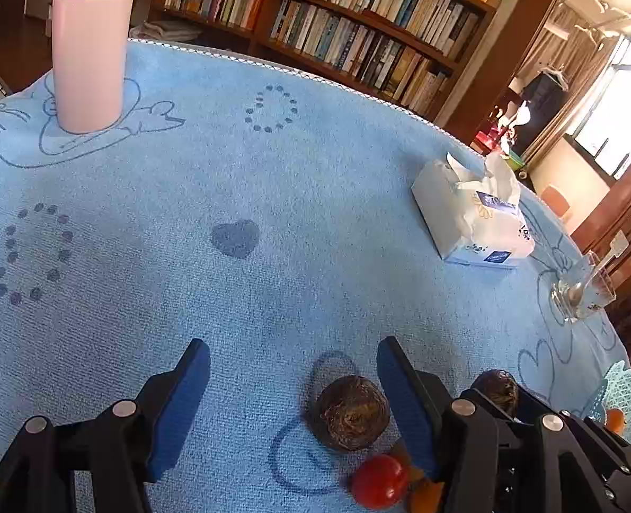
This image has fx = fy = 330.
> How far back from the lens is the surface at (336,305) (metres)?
Approx. 0.200 metres
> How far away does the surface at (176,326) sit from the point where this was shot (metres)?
Approx. 0.152 metres
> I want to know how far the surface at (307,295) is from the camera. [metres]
Approx. 0.195 metres
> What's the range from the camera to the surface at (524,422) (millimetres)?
Approx. 155 millimetres
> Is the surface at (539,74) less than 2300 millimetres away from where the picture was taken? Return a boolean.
False
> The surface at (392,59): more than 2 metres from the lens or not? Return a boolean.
False
